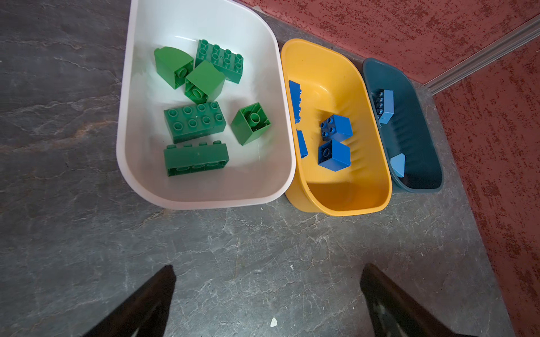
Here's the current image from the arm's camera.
Input: Quick check: fingertips to the teal tub located at x=418, y=131, along the approach axis, how far? Measure in centimetres.
Output: 31.7
Input: Exercise: find the lateral displacement from the fingertips to the teal tub located at x=418, y=131. Measure in centimetres. Use signs: + is right.
Output: 31.6
Input: Which direction and how far sideways to align the fingertips with the yellow tub located at x=350, y=198? Measure in centimetres. Positive means right.
Output: 13.9
Input: Measured only along the gripper's pointing direction, how far away from the fingertips is the yellow tub located at x=350, y=198? Measure in centimetres.
Output: 19.6
